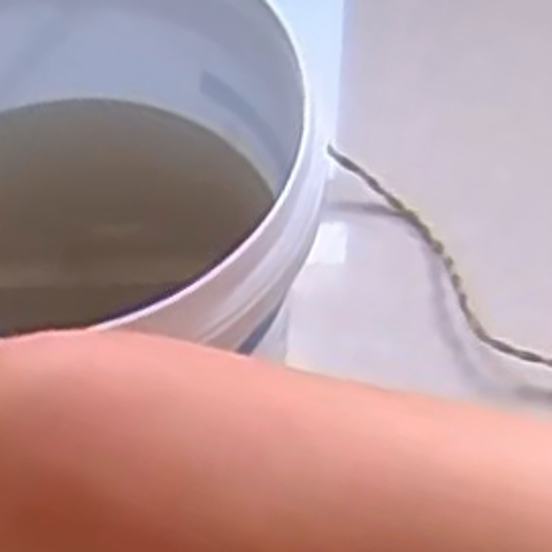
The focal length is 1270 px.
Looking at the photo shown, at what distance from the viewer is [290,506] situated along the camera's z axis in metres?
0.393

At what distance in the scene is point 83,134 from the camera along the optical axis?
873mm

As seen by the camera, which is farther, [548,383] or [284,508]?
[548,383]

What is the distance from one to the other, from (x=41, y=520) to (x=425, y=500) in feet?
0.393

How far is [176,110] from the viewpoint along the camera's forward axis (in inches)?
33.17

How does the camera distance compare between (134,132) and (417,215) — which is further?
(417,215)

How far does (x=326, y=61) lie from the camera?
1.432m

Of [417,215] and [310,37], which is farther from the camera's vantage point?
[310,37]

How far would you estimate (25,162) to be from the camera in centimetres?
89.4

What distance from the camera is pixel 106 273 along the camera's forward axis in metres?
0.961

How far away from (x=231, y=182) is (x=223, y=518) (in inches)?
21.01

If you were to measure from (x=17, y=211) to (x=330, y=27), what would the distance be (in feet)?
1.909

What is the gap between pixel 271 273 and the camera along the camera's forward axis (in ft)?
2.032

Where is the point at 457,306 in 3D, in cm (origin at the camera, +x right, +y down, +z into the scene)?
(14.4, 2.4, 100.5)

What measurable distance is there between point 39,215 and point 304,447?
0.564 metres

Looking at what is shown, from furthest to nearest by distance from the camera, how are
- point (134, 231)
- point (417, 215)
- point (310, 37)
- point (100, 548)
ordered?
point (310, 37), point (417, 215), point (134, 231), point (100, 548)

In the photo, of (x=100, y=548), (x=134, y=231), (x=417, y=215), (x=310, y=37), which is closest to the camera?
(x=100, y=548)

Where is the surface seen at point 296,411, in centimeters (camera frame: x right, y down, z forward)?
(0.7, 4.4, 41.0)

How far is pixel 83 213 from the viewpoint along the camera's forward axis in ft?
3.032

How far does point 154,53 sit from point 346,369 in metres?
0.302

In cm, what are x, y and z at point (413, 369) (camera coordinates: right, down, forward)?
(10.5, 7.1, 97.2)

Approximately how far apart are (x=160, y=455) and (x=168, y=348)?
4.6 centimetres

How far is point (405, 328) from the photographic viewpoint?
3.261 ft
